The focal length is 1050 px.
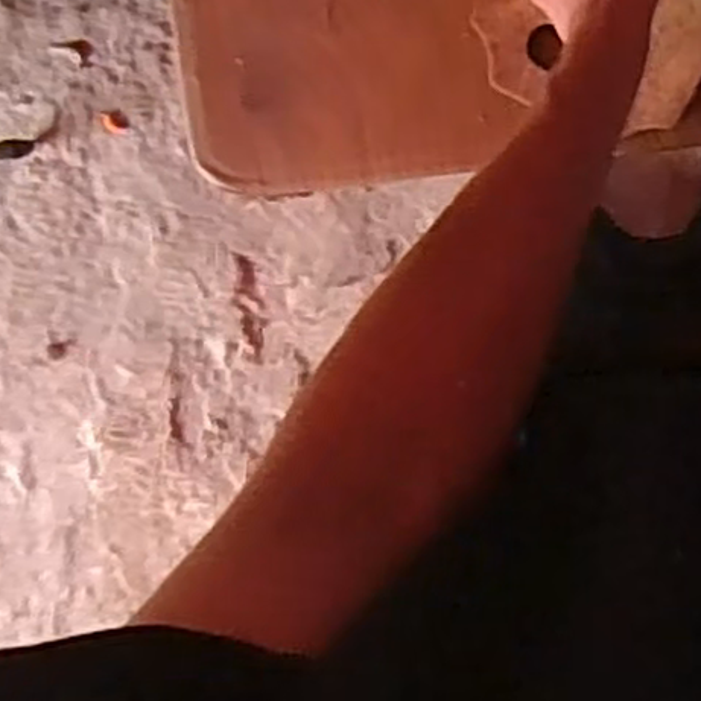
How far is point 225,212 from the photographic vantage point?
4.846 ft

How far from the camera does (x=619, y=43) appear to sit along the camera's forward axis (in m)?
0.45

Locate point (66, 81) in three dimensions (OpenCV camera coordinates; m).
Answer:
(-0.389, -0.380, 1.508)

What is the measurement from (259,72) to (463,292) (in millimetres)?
341

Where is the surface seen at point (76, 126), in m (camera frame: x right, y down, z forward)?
(-0.376, -0.319, 1.523)

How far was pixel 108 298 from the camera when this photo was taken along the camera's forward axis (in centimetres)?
159.8

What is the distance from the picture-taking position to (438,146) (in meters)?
0.62

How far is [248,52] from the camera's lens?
0.64m

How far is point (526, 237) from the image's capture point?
383mm

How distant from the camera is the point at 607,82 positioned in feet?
1.44

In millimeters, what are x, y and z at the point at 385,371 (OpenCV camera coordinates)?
(11, 5, 323)

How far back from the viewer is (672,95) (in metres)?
0.56

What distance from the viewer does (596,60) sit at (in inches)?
16.90
